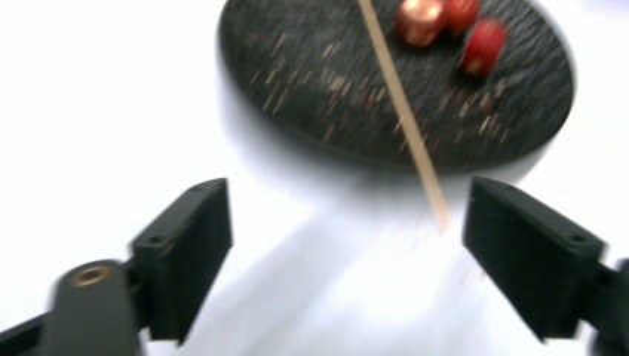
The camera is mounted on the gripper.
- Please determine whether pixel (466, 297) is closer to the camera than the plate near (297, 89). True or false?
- true
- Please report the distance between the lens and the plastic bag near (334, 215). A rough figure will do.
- plastic bag not found
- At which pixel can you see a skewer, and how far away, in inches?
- (404, 111), 7 inches
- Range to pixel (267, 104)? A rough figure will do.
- roughly 6 inches
